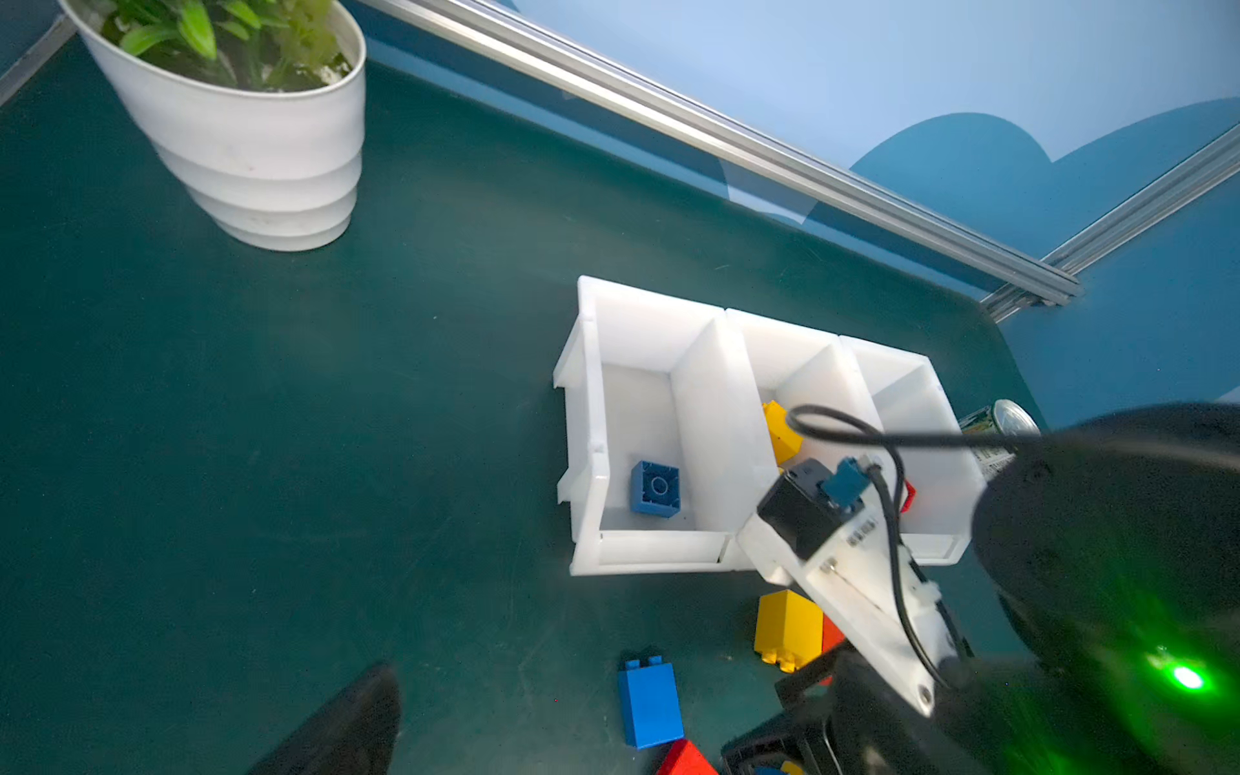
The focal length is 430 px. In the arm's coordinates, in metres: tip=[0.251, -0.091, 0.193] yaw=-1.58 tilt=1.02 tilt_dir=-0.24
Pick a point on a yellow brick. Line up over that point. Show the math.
Yellow brick: pixel (790, 617)
Going straight down, the gripper lands at: (491, 675)
Gap right in the picture ≈ 0.192 m
Gap up in the picture ≈ 0.032 m
Picture right, in the arm's axes = (cos(yaw), sin(yaw)) = (cos(-1.58), sin(-1.58)) = (-0.009, -1.000)
Picture up, in the arm's axes = (-sin(yaw), cos(yaw)) = (1.000, -0.009)
Move = gap right * picture right + gap up * picture up = 0.192 * (-0.009, -1.000) + 0.032 * (1.000, -0.009) = (0.030, -0.192) m
Target = tip + move = (0.251, -0.091) + (0.030, -0.192) = (0.281, -0.283) m
Length of the move = sqrt(0.030^2 + (-0.192)^2) = 0.194 m
Lined up already (within 0.02 m)? 0.194 >= 0.02, so no
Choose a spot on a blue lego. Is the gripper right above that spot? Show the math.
Blue lego: pixel (648, 684)
Going straight down, the gripper lands at: (491, 675)
Gap right in the picture ≈ 0.090 m
Gap up in the picture ≈ -0.005 m
Picture right, in the arm's axes = (cos(yaw), sin(yaw)) = (cos(-1.58), sin(-1.58)) = (-0.009, -1.000)
Picture up, in the arm's axes = (-sin(yaw), cos(yaw)) = (1.000, -0.009)
Move = gap right * picture right + gap up * picture up = 0.090 * (-0.009, -1.000) + (-0.005) * (1.000, -0.009) = (-0.006, -0.090) m
Target = tip + move = (0.251, -0.091) + (-0.006, -0.090) = (0.245, -0.181) m
Length of the move = sqrt((-0.006)^2 + (-0.090)^2) = 0.090 m
Lined up (within 0.02 m)? 0.090 >= 0.02, so no
